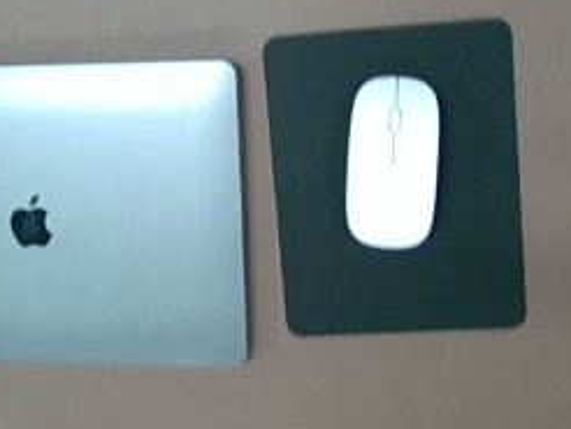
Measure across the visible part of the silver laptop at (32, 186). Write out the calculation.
Real span ≈ 21.1 cm
Edges: (29, 65), (37, 360)
Span in pixels = √((37 − 29)² + (360 − 65)²) = 295 px
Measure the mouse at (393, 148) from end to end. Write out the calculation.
Real span ≈ 11.4 cm
Edges: (388, 249), (397, 76)
Span in pixels = √((397 − 388)² + (249 − 76)²) = 173 px
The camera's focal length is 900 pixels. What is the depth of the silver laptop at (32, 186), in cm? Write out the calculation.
Depth = focal length × real span ÷ span in pixels = 900 × 21.1 ÷ 295 = 64.4 cm
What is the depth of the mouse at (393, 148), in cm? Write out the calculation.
Depth = focal length × real span ÷ span in pixels = 900 × 11.4 ÷ 173 = 59.3 cm
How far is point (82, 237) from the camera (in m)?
0.63
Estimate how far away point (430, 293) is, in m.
0.61
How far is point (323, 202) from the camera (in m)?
0.61
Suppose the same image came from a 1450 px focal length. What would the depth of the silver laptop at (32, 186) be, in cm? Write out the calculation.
Depth = focal length × real span ÷ span in pixels = 1450 × 21.1 ÷ 295 = 103.7 cm
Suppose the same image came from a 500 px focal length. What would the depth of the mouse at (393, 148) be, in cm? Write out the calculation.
Depth = focal length × real span ÷ span in pixels = 500 × 11.4 ÷ 173 = 32.9 cm
